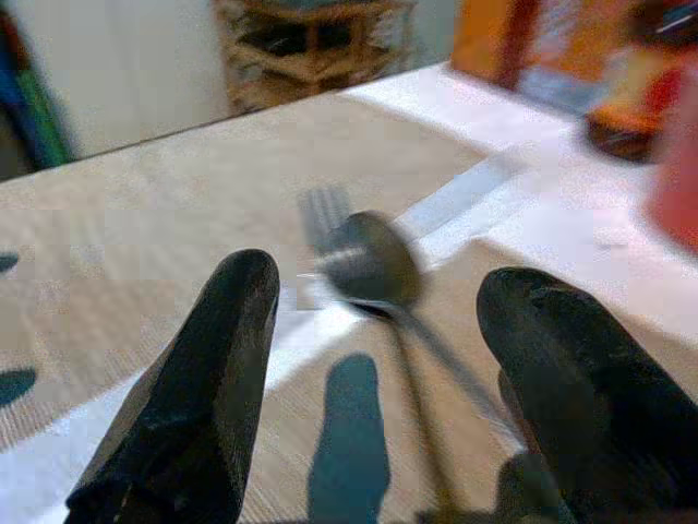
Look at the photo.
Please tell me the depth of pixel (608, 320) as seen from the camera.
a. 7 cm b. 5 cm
a
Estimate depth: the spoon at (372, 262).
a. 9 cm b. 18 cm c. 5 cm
b
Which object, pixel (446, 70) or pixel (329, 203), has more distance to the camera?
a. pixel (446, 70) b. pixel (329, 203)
a
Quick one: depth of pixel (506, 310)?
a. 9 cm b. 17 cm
a
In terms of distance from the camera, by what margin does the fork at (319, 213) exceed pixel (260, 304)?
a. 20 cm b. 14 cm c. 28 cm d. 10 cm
b
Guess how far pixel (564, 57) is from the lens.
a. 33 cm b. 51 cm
a
